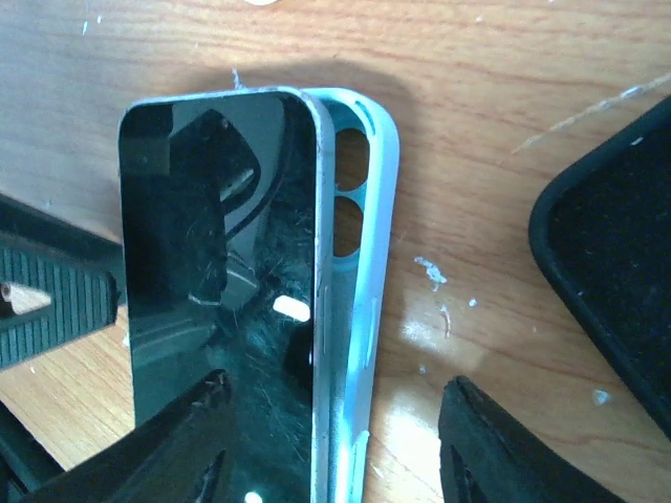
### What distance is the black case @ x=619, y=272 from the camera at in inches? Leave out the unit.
3

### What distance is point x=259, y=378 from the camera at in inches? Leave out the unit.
4

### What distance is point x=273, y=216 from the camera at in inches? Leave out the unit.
4

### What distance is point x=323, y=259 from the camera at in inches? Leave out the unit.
4

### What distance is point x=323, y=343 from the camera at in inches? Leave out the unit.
4

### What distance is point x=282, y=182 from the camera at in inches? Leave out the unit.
4

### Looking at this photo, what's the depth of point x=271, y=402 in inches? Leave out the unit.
4

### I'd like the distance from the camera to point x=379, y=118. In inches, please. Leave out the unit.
4

